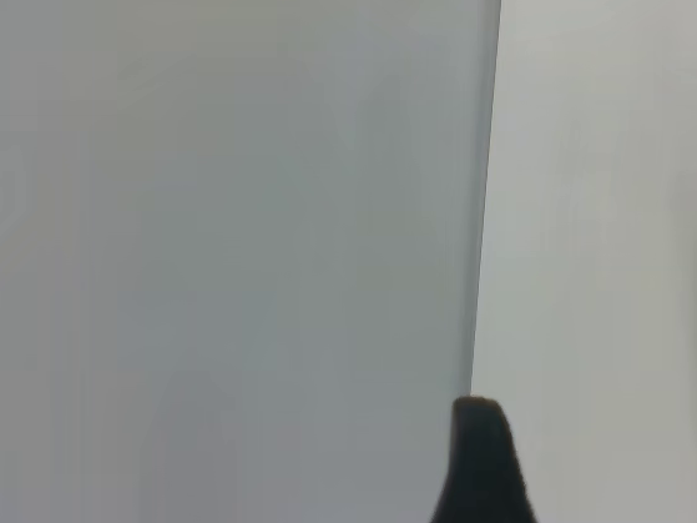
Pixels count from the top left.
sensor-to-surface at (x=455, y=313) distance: 54.3 cm.
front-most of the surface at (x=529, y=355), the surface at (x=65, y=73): The surface at (x=65, y=73).
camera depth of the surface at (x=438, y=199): 52.9 cm.
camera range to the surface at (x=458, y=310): 54.4 cm.
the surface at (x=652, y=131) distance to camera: 46.7 cm.
